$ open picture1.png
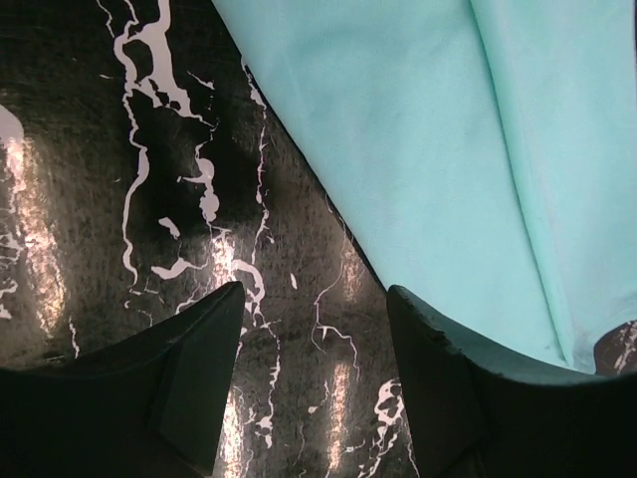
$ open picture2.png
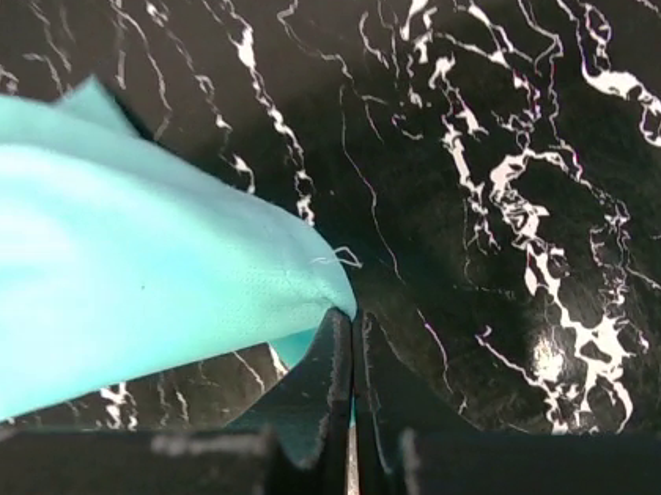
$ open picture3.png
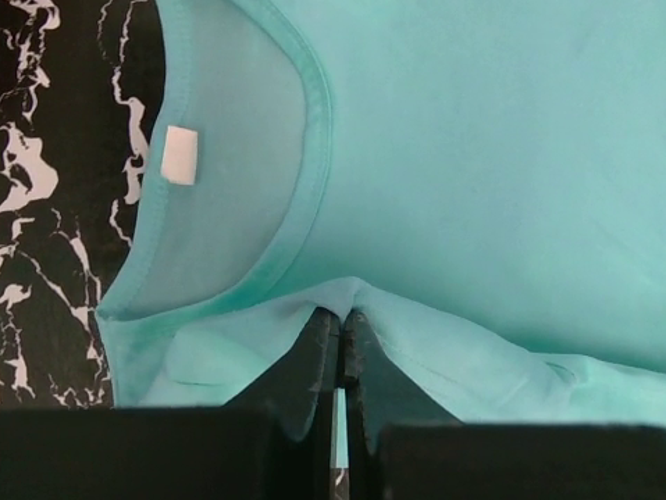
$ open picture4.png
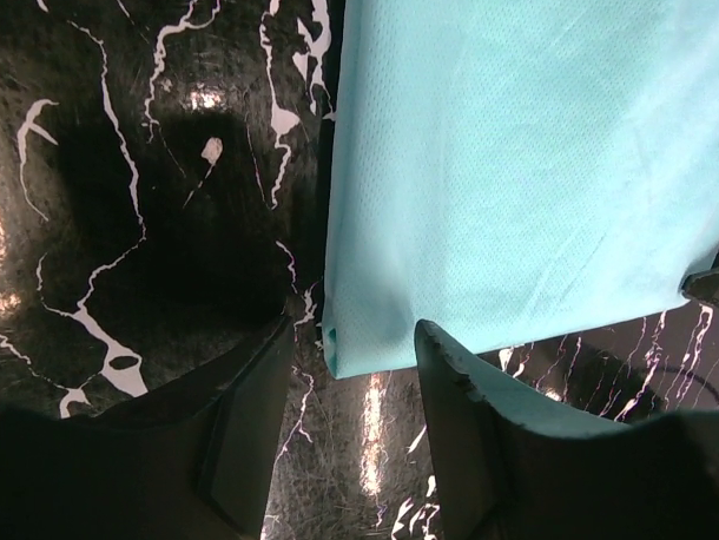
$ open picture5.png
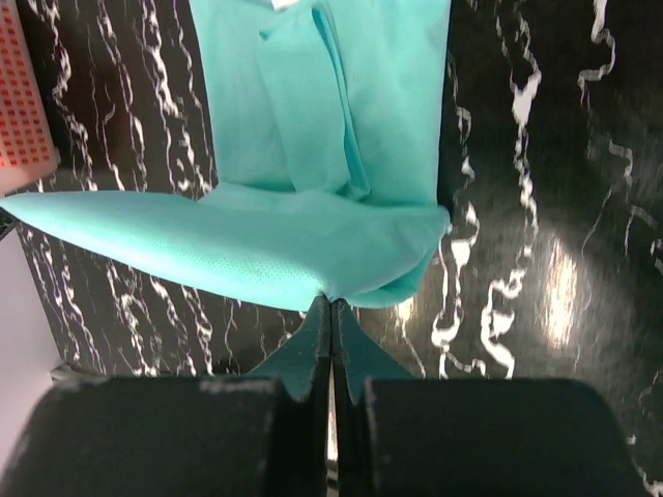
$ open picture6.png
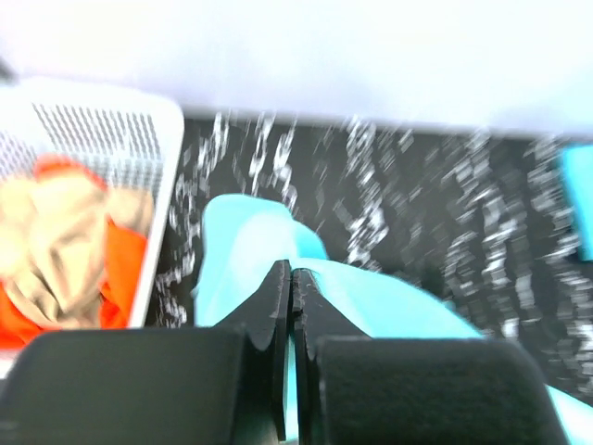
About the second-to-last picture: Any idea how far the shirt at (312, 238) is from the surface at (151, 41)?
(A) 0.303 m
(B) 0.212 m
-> A
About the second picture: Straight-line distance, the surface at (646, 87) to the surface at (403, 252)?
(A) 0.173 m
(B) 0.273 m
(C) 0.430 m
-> A
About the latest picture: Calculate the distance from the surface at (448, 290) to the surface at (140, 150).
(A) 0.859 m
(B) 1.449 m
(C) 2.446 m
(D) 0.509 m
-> D
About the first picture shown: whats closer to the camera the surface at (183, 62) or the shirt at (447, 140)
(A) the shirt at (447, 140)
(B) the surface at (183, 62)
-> B
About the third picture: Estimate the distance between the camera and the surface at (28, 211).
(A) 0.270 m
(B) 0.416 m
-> A
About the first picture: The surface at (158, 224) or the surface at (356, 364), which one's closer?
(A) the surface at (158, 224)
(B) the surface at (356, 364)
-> A
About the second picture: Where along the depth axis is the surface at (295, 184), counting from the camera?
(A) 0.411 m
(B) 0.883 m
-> A
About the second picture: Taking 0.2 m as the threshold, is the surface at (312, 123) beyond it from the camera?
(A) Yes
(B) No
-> A
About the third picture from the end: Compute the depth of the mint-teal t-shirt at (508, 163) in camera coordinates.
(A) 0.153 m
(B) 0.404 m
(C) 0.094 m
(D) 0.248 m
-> A
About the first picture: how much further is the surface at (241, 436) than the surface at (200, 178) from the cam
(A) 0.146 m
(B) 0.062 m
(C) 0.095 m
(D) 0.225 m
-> B
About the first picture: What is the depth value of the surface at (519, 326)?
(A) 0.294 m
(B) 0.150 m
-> A
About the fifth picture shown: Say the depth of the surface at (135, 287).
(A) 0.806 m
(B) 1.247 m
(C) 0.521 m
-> C
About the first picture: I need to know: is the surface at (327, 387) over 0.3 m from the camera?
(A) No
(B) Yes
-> A
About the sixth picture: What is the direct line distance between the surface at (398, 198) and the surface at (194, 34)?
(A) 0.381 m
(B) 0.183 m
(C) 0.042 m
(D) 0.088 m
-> A
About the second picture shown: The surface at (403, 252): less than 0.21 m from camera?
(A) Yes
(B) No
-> B
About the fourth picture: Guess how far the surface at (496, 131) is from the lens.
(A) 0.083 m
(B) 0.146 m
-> B
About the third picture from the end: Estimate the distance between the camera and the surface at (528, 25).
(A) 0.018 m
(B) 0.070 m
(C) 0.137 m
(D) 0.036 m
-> C
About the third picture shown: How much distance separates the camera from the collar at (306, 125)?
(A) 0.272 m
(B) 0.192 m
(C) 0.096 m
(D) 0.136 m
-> A
